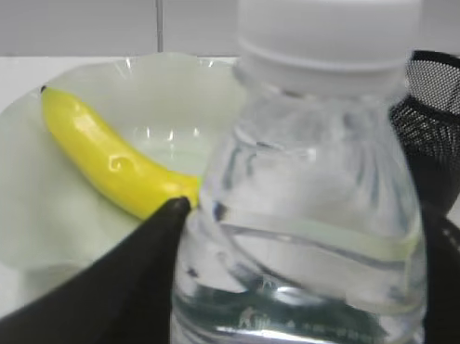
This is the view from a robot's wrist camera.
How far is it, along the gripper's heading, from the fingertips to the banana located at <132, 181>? 14.9 centimetres
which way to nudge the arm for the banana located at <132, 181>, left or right left
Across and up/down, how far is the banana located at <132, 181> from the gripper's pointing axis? left by 9.9 centimetres and down by 6.8 centimetres
